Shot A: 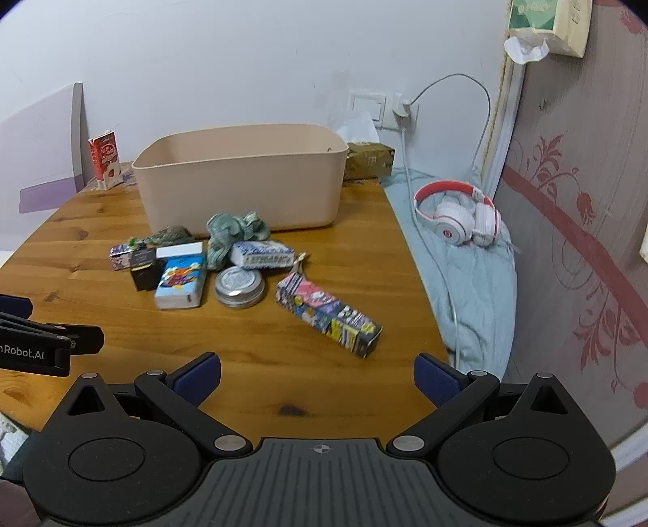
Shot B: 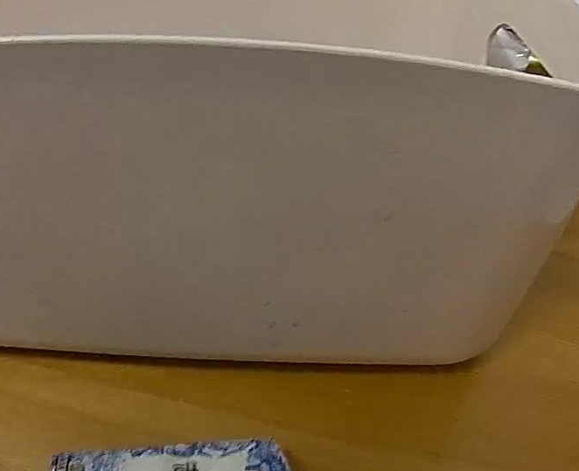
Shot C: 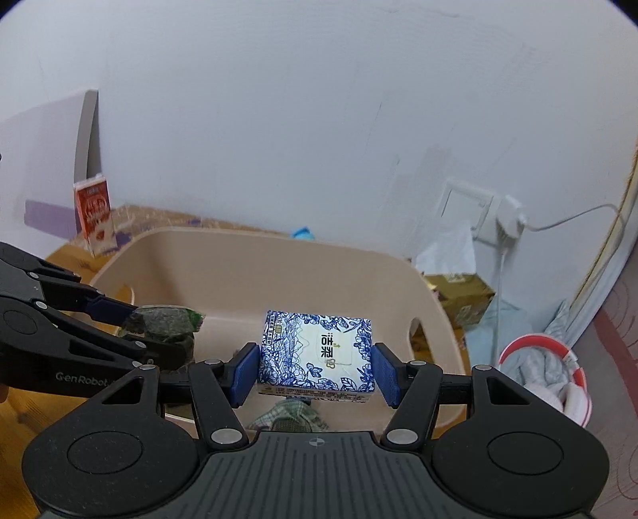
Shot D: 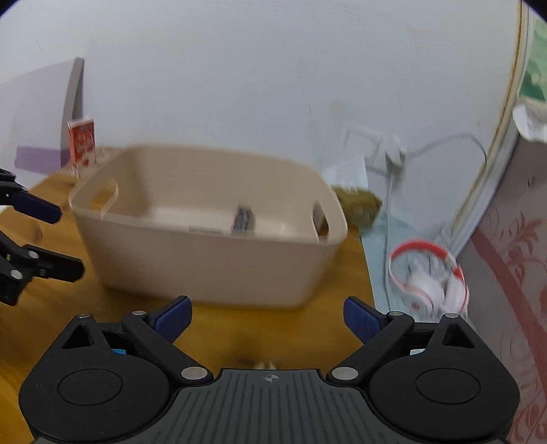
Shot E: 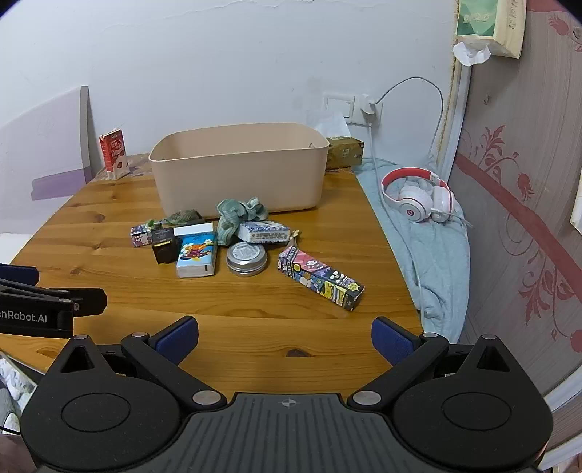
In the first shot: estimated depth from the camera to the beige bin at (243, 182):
34.0 centimeters
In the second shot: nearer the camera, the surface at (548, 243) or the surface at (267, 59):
The surface at (267, 59)
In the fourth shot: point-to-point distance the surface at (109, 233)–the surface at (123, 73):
58.5 centimeters
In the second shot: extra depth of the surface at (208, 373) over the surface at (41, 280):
3.6 centimeters
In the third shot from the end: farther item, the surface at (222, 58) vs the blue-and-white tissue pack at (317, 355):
The surface at (222, 58)
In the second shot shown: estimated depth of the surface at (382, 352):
20.3 centimeters
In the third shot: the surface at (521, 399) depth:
6.5 centimeters
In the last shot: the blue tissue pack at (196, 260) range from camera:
32.5 centimeters
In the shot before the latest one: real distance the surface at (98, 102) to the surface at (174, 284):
67.4 centimeters
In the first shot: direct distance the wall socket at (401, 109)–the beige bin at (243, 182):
45.6 centimeters
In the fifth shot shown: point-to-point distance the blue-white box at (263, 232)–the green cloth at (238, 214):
4.5 centimeters
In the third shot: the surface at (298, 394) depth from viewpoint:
12.9 centimeters
